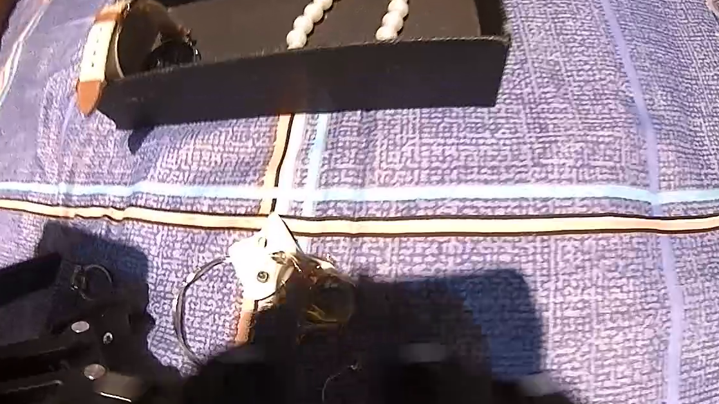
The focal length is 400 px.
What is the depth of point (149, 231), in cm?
17.0
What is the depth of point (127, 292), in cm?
15.1
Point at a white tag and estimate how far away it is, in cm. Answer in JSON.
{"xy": [250, 256], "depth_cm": 15.1}
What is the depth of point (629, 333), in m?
0.100
